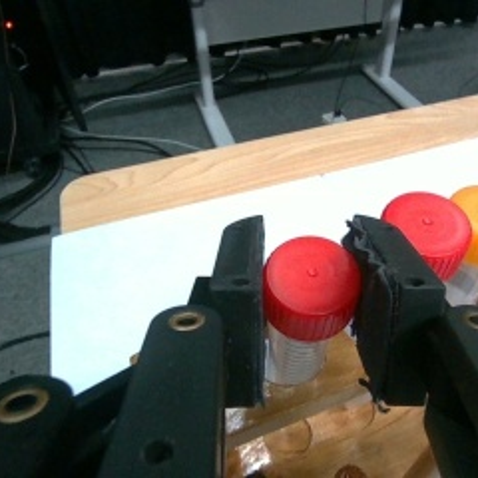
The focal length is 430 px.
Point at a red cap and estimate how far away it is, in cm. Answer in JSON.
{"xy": [311, 273], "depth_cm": 8.8}
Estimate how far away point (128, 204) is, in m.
0.347
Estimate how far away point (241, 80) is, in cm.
185.4
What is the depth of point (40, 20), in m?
1.166
